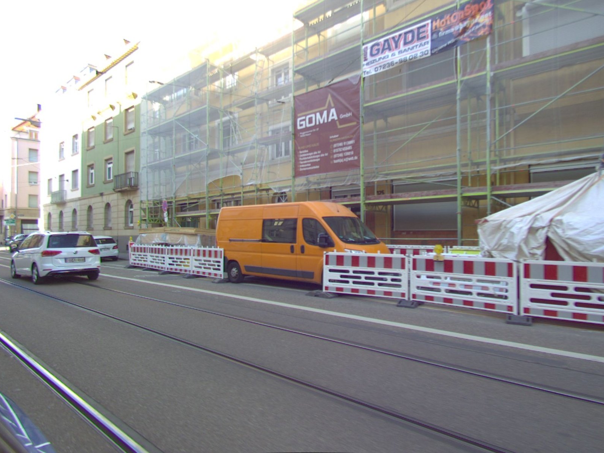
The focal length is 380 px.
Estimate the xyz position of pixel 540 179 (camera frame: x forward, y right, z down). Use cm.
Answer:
(1029, 661, -125)

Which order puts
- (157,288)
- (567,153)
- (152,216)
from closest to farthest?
(567,153) → (157,288) → (152,216)

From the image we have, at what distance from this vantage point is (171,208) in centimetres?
2330

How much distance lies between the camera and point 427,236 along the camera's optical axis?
1238 cm

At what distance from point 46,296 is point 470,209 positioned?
39.1ft

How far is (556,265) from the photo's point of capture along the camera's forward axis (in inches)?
242

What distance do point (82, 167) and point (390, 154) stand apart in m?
31.1

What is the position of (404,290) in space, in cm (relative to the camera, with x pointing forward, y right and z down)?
(1015, 277, 168)

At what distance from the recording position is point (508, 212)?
1060 centimetres

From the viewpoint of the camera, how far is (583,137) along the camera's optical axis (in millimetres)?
8066

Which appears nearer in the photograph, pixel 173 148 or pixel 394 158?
pixel 394 158

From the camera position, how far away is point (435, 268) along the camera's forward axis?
7.60 meters

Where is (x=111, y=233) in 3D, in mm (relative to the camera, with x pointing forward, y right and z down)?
(29676, -14784, 486)

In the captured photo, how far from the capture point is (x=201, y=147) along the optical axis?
21.4 metres

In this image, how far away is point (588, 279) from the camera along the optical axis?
19.3ft

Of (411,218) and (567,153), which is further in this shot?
(411,218)

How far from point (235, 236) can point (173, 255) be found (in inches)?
166

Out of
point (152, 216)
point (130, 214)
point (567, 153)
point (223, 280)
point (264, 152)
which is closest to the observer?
point (567, 153)

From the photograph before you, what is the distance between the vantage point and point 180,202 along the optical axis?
22.1 meters

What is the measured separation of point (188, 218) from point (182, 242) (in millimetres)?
4424

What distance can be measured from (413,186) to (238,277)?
6.59 meters

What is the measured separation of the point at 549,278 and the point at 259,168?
13666 mm

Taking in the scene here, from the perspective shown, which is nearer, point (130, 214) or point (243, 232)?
point (243, 232)
